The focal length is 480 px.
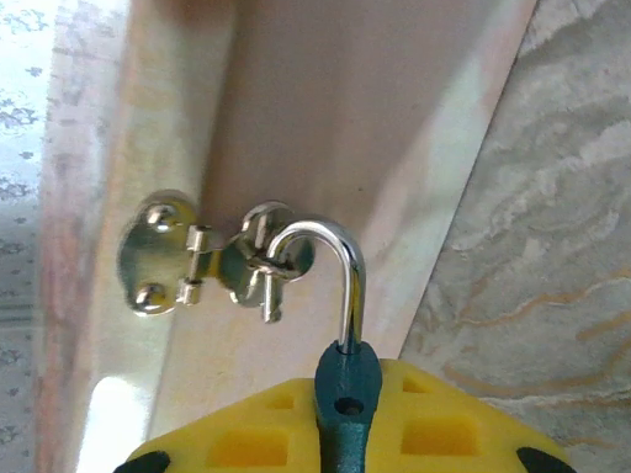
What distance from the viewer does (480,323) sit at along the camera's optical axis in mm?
118

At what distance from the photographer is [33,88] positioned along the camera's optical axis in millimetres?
486

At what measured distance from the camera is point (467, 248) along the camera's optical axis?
0.12 meters

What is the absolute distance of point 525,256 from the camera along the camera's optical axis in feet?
0.35

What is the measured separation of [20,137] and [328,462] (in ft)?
1.90

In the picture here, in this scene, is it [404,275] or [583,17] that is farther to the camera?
[404,275]

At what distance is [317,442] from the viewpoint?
0.07 m

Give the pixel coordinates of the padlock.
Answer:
(348,394)

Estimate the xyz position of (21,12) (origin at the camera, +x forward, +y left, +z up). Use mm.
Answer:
(429, 263, 200)

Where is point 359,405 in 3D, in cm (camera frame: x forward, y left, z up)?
(7.8, -0.7, -2.7)

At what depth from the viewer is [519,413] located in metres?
0.11

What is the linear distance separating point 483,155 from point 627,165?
0.113 ft

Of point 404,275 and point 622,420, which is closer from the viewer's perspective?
point 622,420

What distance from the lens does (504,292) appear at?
112 millimetres

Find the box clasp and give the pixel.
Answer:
[205, 259]

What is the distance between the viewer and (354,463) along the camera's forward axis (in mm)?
62

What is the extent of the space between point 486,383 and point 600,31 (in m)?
0.08

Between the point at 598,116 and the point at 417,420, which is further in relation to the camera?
the point at 598,116

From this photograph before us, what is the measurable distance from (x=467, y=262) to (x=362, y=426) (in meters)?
0.06
